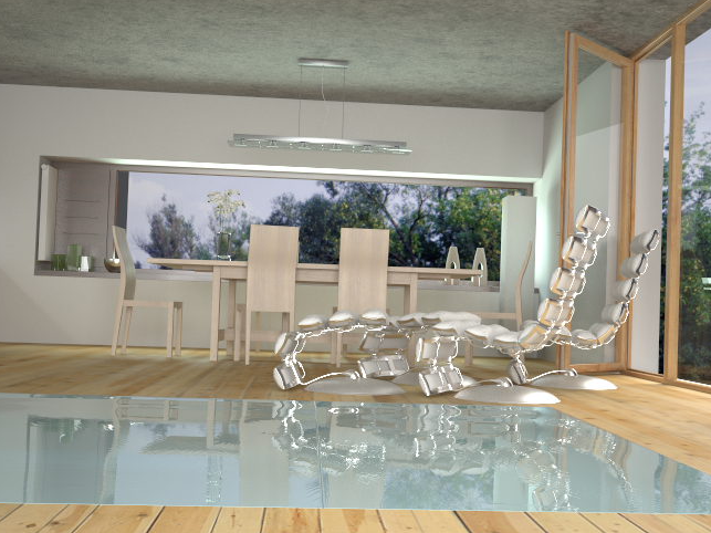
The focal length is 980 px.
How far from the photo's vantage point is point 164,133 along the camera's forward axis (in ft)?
31.3

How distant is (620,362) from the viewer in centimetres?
735

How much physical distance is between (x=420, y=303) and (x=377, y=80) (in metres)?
2.25

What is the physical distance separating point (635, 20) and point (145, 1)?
331 cm

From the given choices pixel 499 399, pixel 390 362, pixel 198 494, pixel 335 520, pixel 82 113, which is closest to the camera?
pixel 335 520

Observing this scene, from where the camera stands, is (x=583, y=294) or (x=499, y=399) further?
(x=583, y=294)

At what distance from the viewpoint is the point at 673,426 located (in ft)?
13.0

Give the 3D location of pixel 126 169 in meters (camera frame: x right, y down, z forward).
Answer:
(-2.28, -0.97, 9.91)

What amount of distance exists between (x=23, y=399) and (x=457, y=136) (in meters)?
6.24

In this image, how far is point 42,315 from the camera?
30.9ft

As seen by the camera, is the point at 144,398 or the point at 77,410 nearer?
the point at 77,410

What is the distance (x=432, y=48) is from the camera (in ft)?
24.7

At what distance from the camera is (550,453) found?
307 centimetres

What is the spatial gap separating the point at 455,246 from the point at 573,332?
3964 millimetres

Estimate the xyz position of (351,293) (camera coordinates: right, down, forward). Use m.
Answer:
(-0.03, 0.20, 7.19)

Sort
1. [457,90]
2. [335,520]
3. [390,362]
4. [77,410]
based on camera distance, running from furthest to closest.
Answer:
[457,90] > [390,362] > [77,410] > [335,520]

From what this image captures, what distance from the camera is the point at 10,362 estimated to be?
6598 millimetres

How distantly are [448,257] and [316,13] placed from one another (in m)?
3.59

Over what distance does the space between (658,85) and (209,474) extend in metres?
6.04

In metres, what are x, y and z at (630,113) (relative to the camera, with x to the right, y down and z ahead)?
(2.12, -1.18, 7.46)

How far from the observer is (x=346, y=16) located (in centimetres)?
679

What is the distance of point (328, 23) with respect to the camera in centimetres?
700
